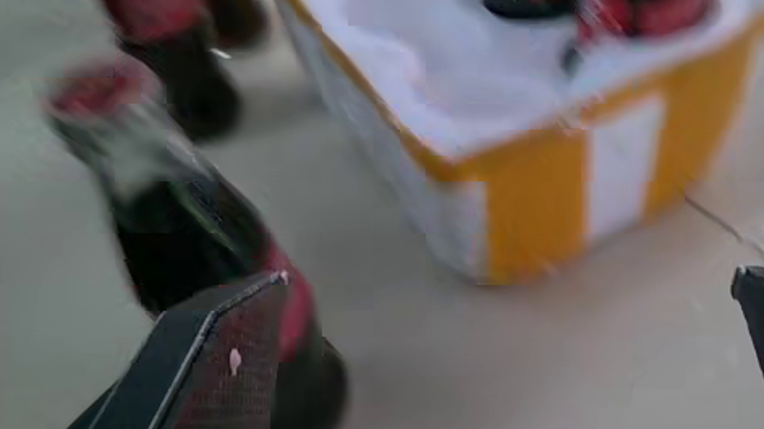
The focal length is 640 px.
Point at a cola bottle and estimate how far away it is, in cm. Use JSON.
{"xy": [190, 233], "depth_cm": 18.3}
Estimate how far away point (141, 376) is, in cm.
6.6
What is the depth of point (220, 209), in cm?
18.8
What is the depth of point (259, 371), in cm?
8.7
